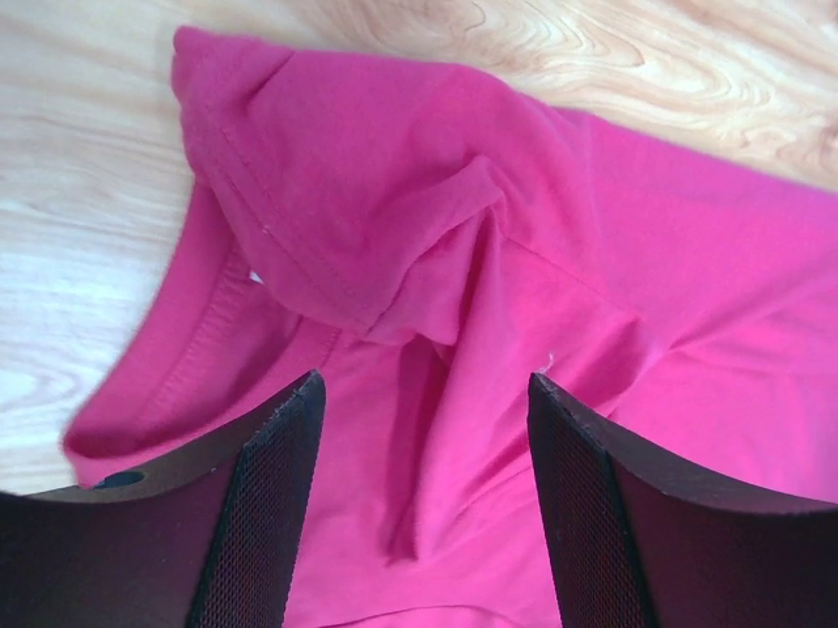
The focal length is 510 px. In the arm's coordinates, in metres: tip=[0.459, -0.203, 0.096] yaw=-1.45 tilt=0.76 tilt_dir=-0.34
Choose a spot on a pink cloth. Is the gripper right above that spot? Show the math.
Pink cloth: pixel (449, 236)
Spot straight below the gripper: (356, 333)
Gap right in the picture ≈ 0.030 m
Gap up in the picture ≈ 0.043 m
Picture right, in the arm's axes = (cos(yaw), sin(yaw)) = (cos(-1.45), sin(-1.45)) = (0.121, -0.993)
Picture up, in the arm's axes = (-sin(yaw), cos(yaw)) = (0.993, 0.121)
Move = gap right * picture right + gap up * picture up = 0.030 * (0.121, -0.993) + 0.043 * (0.993, 0.121) = (0.046, -0.025) m
Goal = tip + move = (0.459, -0.203) + (0.046, -0.025) = (0.505, -0.228) m
Distance to move = sqrt(0.046^2 + (-0.025)^2) = 0.052 m
Lined up (within 0.02 m)? 0.052 >= 0.02, so no
